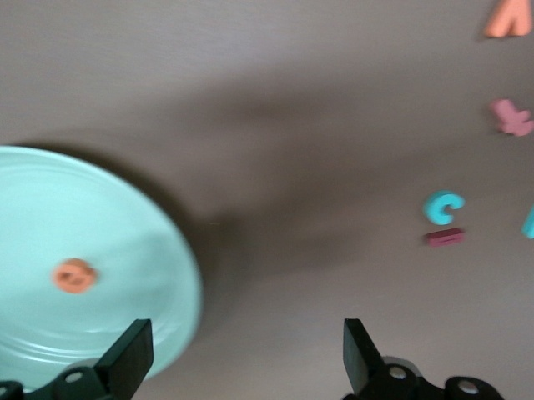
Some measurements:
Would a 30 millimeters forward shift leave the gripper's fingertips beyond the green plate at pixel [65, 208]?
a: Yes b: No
b
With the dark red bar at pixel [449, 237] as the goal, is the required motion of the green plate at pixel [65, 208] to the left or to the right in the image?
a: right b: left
a
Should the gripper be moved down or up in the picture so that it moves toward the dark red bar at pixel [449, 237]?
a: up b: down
a
